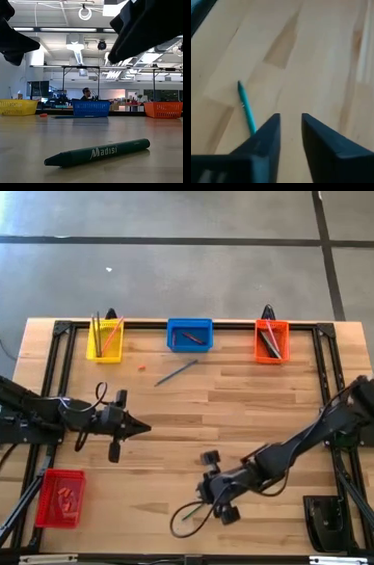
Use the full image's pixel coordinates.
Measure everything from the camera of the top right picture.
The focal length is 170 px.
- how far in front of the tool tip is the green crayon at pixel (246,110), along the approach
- The fingertips would come level with the green crayon at pixel (246,110) after a forward move of 3 inches.
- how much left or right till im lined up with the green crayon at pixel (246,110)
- The off-center distance of the green crayon at pixel (246,110) from the gripper centerline is 2 inches to the left.
